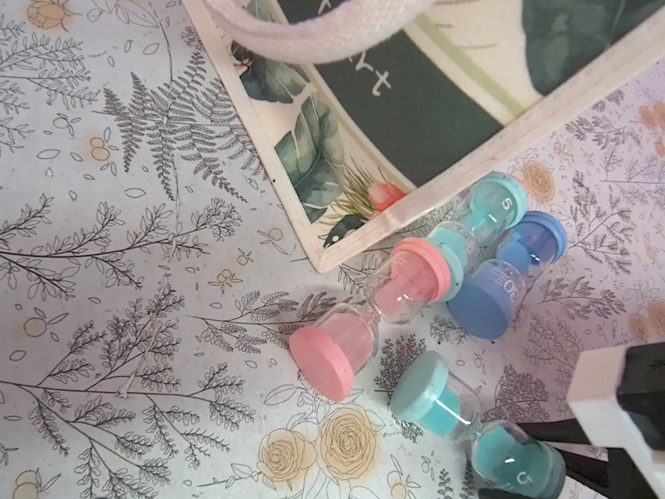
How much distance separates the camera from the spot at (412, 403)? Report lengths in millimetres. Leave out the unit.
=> 245
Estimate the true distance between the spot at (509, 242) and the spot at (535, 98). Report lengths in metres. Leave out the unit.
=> 0.177
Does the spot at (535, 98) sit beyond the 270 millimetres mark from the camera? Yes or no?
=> no
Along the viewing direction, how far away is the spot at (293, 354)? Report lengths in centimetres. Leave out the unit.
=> 23.9
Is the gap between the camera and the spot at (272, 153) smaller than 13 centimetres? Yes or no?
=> no
